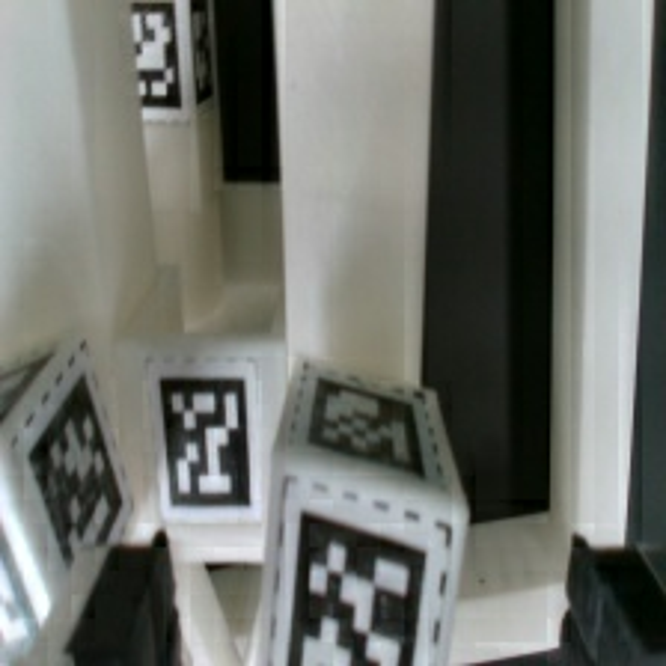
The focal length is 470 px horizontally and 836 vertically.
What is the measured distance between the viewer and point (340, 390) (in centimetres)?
9.3

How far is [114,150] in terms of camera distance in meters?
0.110

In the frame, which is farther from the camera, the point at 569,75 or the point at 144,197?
the point at 569,75

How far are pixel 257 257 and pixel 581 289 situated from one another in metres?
0.128

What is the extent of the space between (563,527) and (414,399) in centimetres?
15.1

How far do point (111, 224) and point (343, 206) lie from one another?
5.4 cm

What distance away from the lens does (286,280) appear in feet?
0.336

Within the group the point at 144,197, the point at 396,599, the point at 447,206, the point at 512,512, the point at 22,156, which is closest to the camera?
the point at 396,599

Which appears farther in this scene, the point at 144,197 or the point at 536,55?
the point at 536,55

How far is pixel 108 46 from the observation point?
0.109 m

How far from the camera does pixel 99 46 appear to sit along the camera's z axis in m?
0.106

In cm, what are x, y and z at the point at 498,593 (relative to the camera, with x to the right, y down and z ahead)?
(7.0, 6.5, 20.5)

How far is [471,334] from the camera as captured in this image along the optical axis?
212 millimetres

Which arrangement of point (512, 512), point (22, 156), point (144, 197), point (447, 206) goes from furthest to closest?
point (512, 512), point (447, 206), point (144, 197), point (22, 156)

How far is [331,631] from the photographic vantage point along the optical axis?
0.076 metres

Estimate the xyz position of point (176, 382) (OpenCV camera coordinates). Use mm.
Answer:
(-37, 7, 108)

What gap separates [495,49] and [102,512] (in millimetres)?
165

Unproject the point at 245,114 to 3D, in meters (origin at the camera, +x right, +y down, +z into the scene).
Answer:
(-0.038, -0.049, 0.193)

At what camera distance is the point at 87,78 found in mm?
101

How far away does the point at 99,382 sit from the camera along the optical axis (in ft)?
0.348

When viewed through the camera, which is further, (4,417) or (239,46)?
(239,46)

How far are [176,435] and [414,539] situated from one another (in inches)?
2.50
